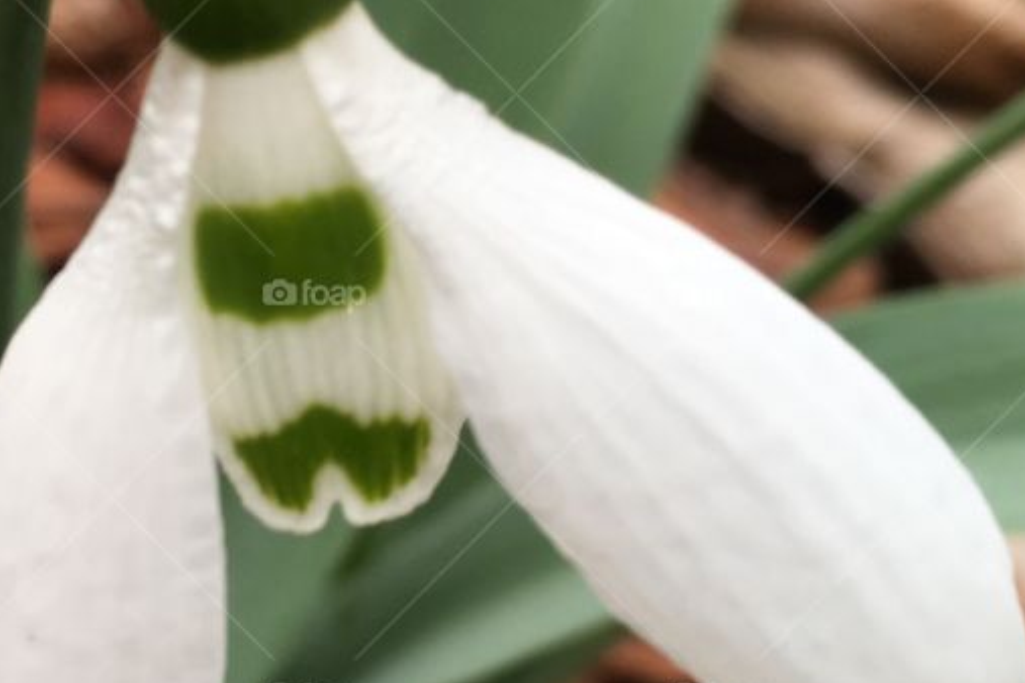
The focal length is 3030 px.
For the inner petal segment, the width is 0.2 inches.
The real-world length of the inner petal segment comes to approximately 0.5 inches.
